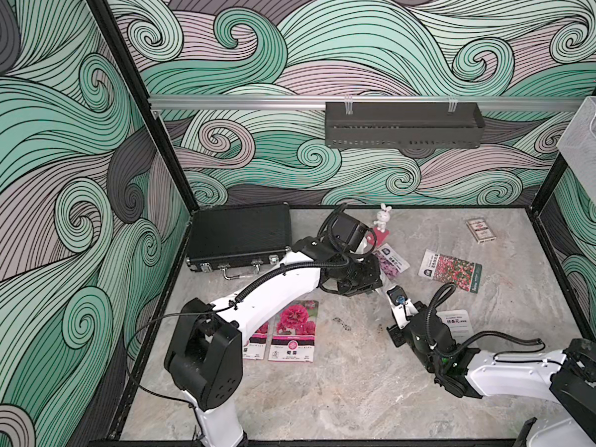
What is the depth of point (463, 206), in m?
1.265
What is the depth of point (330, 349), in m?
0.919
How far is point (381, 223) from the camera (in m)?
1.124
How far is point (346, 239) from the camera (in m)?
0.670
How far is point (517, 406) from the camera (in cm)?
82.9
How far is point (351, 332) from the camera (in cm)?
94.1
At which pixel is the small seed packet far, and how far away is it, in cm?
(481, 232), 114.5 cm
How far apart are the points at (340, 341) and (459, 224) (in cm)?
56.5
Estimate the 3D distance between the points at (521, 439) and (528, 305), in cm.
42.0
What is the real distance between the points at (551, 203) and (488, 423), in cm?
75.2
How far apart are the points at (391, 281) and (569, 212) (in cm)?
59.1
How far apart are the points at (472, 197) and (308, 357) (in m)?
0.774
